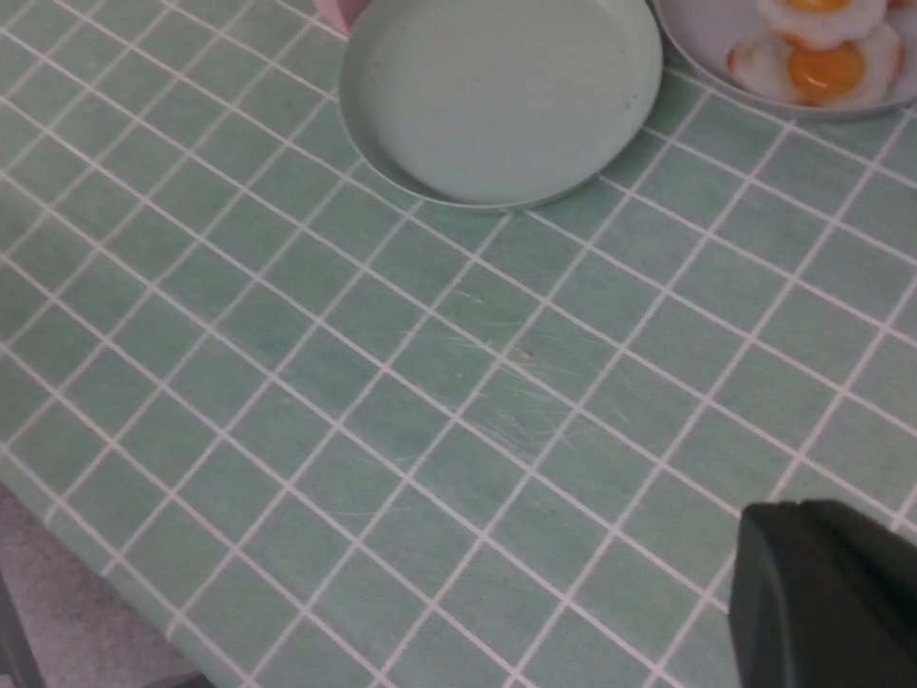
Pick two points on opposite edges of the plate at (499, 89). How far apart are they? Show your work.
Physical size ~ 18.1 cm
Edges: (340, 105), (651, 105)
Size in pixels = 651 - 340 = 311 px
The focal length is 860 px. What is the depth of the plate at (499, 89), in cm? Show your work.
Distance = focal length * physical size / size in pixels = 860 * 18.1 / 311 = 50.1 cm
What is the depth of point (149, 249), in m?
0.523
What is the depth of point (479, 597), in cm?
41.0
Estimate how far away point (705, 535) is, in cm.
40.3
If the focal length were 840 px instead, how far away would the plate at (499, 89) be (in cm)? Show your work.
Distance = focal length * physical size / size in pixels = 840 * 18.1 / 311 = 48.9 cm
